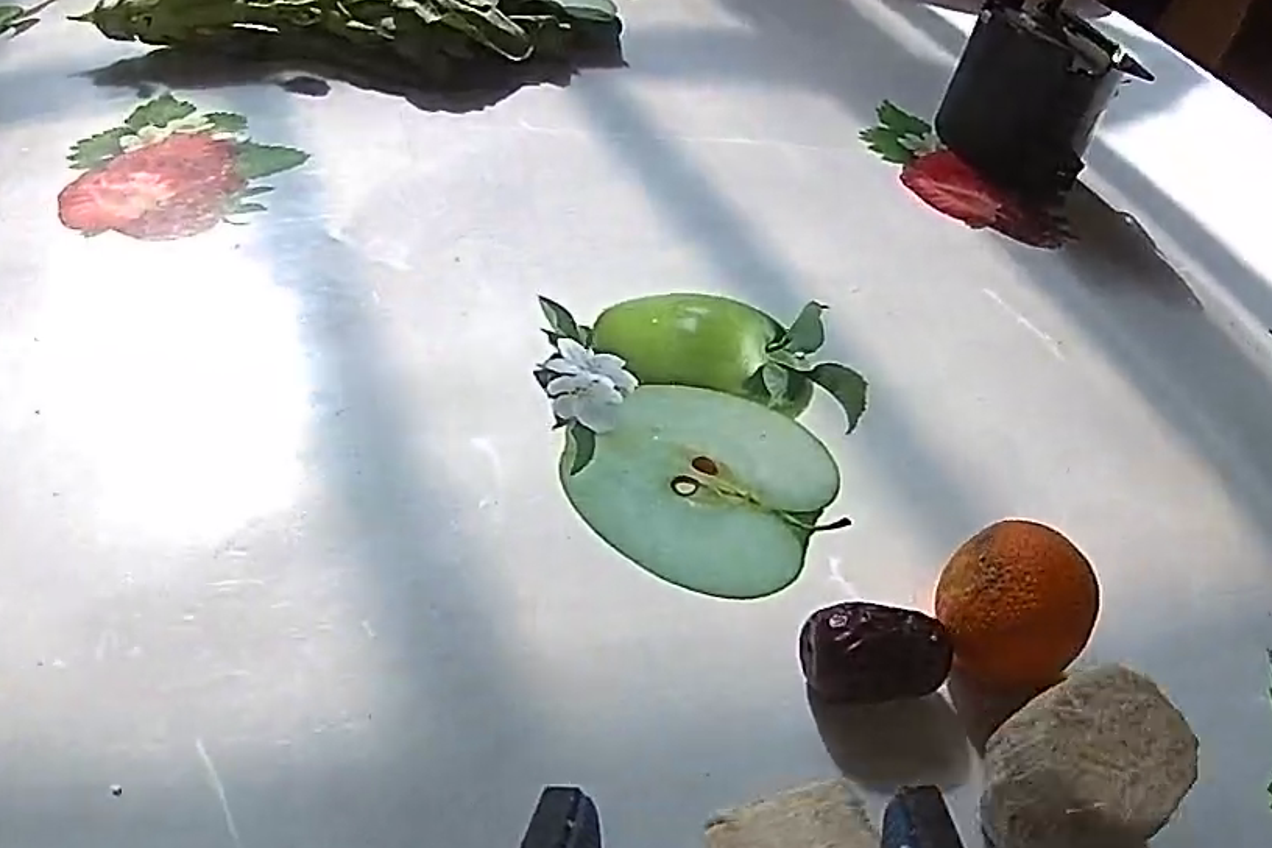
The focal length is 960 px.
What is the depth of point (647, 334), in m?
0.221
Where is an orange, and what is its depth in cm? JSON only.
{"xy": [1015, 600], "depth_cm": 16.5}
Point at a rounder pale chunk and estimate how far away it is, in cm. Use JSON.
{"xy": [1090, 772], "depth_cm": 14.2}
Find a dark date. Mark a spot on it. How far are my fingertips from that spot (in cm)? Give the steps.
Where the fingertips would meet: pixel (739, 812), depth: about 13.1 cm
Dark date: pixel (875, 652), depth: about 16.3 cm
Forward = object depth - fingertip depth = 16.3 - 13.1 = 3.2 cm
Right of the fingertips: about 2.3 cm
Down from the fingertips: about -1.9 cm
Total distance = sqrt(forward^2 + right^2 + down^2) = sqrt(3.2^2 + 2.3^2 + (-1.9)^2) = 4.4 cm
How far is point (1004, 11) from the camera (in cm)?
30.1
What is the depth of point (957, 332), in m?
0.254
